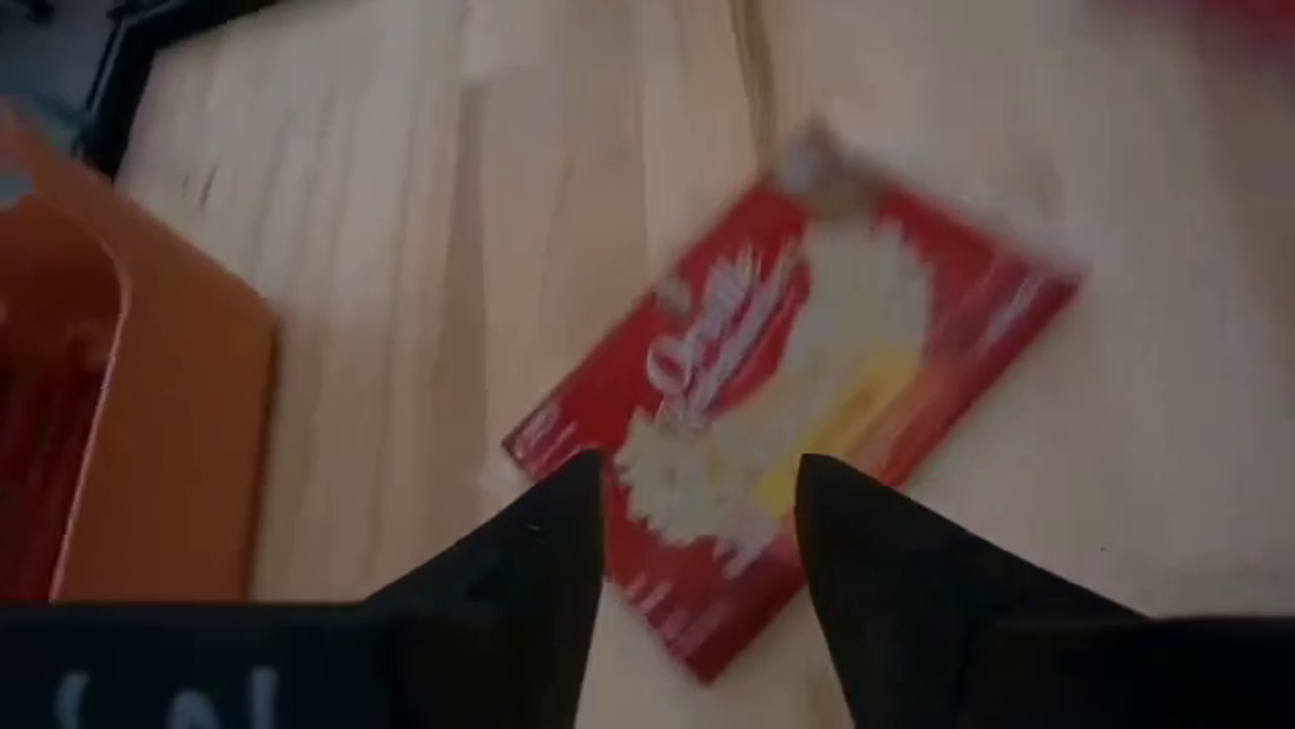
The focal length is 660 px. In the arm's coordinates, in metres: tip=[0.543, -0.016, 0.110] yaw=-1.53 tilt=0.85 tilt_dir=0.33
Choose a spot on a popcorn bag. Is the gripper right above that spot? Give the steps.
Popcorn bag: pixel (842, 312)
Going straight down, the gripper lands at: (792, 576)
Error right in the image ≈ 0.025 m
Error up in the image ≈ 0.083 m
Image right, in the arm's axes = (cos(yaw), sin(yaw)) = (cos(-1.53), sin(-1.53)) = (0.041, -0.999)
Image up, in the arm's axes = (-sin(yaw), cos(yaw)) = (0.999, 0.041)
Move = error right * image right + error up * image up = 0.025 * (0.041, -0.999) + 0.083 * (0.999, 0.041) = (0.084, -0.022) m
New position = tip + move = (0.543, -0.016) + (0.084, -0.022) = (0.627, -0.038) m
Length of the move = sqrt(0.084^2 + (-0.022)^2) = 0.087 m
Lined up (within 0.02 m)? 0.087 >= 0.02, so no
